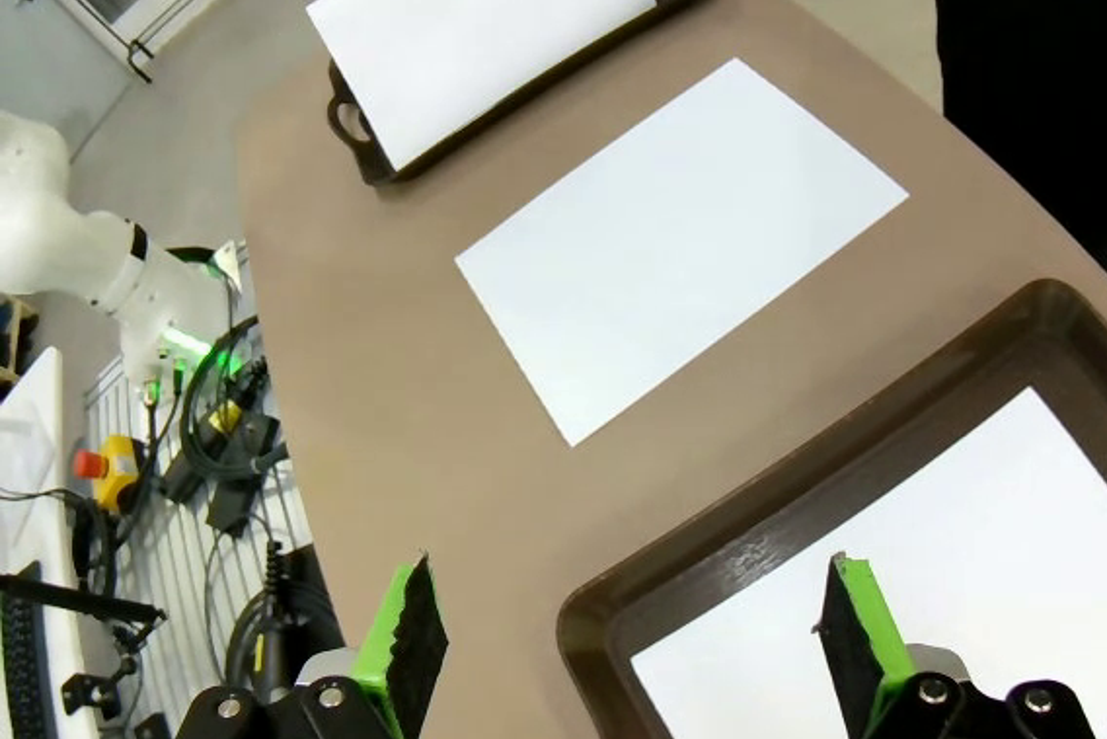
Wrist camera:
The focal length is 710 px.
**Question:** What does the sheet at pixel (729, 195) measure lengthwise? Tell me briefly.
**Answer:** Around 30.0 cm long.

